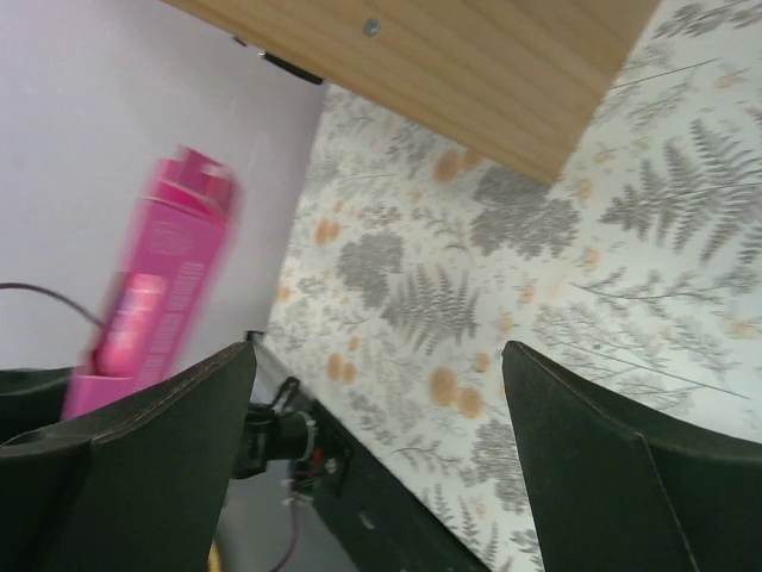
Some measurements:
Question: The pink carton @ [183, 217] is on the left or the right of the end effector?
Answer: left

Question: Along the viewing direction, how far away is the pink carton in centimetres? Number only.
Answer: 16.5

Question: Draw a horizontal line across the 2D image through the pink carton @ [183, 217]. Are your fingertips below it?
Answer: yes

